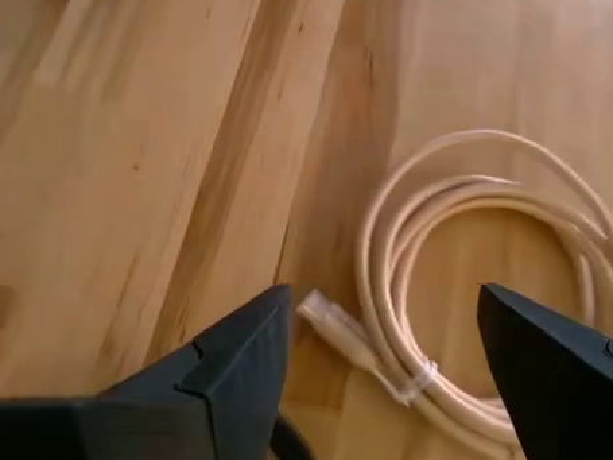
The surface at (x=574, y=286) is how far from the camera? I need it in inches.
=> 8.7 inches.
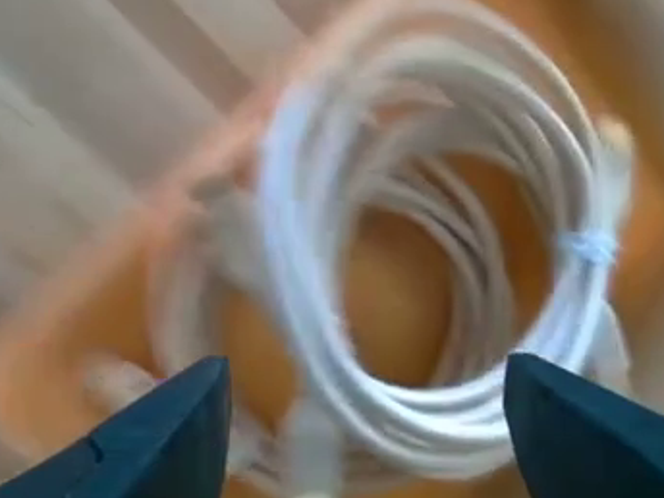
The surface at (x=153, y=423) is how far from the camera? I need it in inches.
=> 3.0 inches.
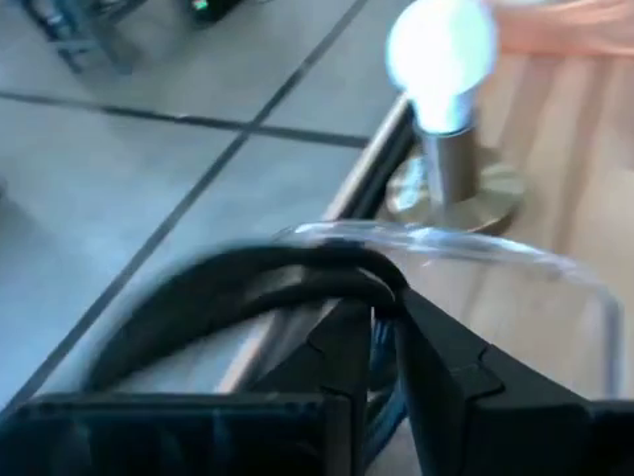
The surface at (x=274, y=44) is how far from the camera? I need it in inches.
=> 105.0 inches.
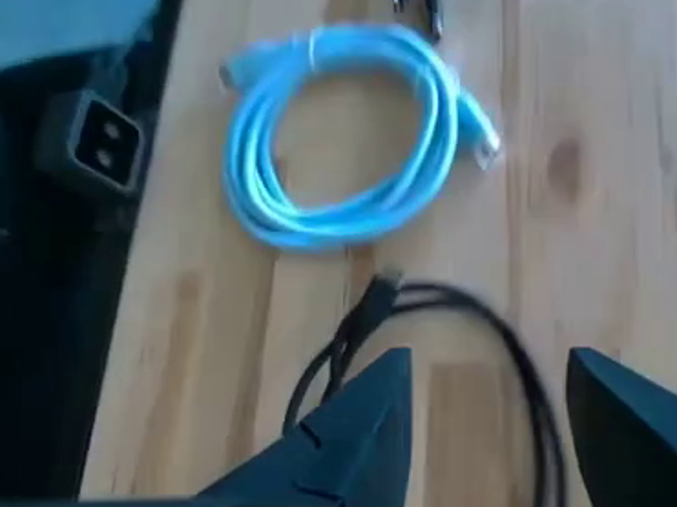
The surface at (x=570, y=135) is how far from the camera? I need it in inches.
=> 11.6 inches.
